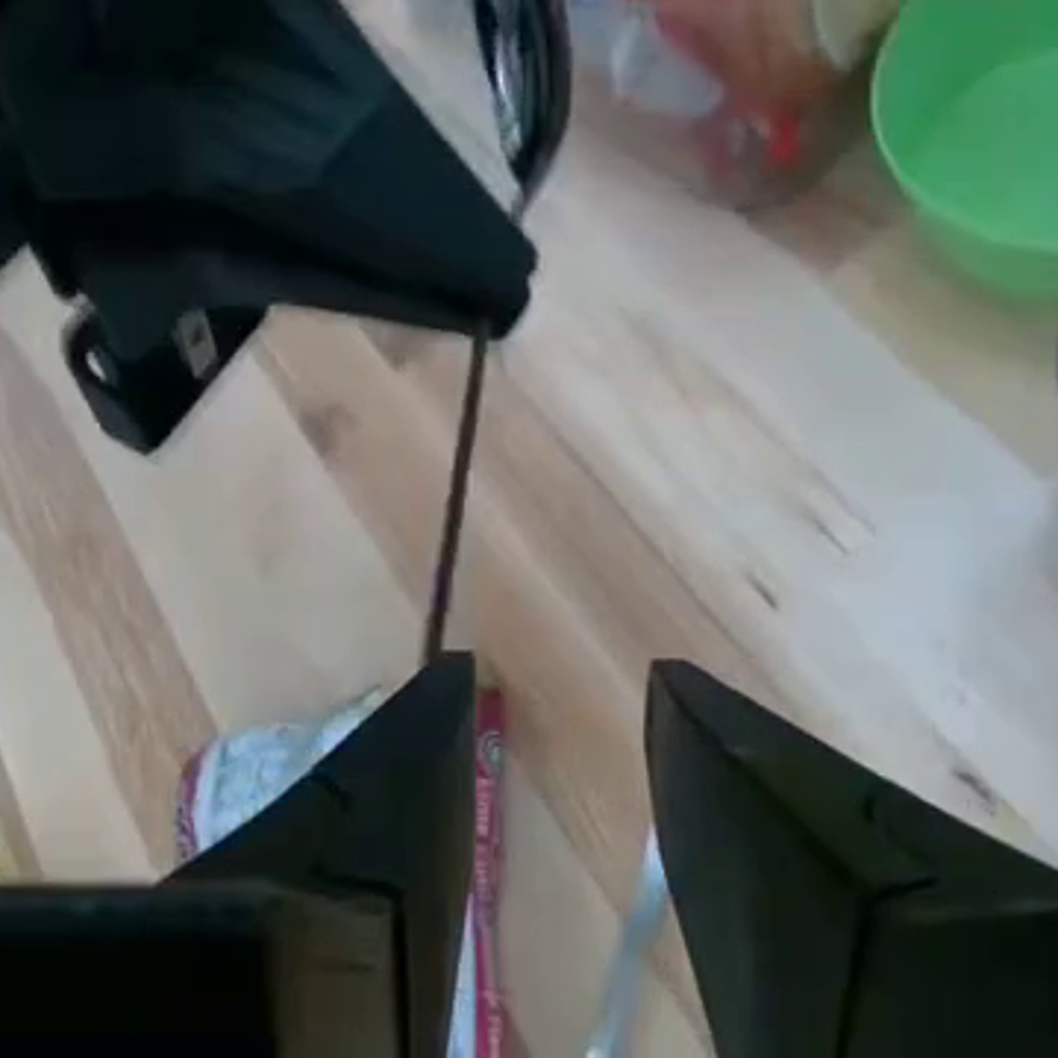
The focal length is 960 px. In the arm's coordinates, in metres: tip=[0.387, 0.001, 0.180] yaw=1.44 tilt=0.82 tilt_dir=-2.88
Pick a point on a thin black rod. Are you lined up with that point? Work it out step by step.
Thin black rod: at (456, 506)
Where the gripper would land if it went straight down: (770, 833)
Offset right in the picture ≈ -0.096 m
Offset up in the picture ≈ 0.114 m
Picture right, in the arm's axes = (cos(yaw), sin(yaw)) = (cos(1.44), sin(1.44)) = (0.130, 0.991)
Picture up, in the arm's axes = (-sin(yaw), cos(yaw)) = (-0.991, 0.130)
Move = offset right * picture right + offset up * picture up = -0.096 * (0.130, 0.991) + 0.114 * (-0.991, 0.130) = (-0.125, -0.080) m
New position = tip + move = (0.387, 0.001) + (-0.125, -0.080) = (0.262, -0.079) m
Distance to move = sqrt((-0.125)^2 + (-0.080)^2) = 0.148 m
Lined up (within 0.02 m)? 0.148 >= 0.02, so no
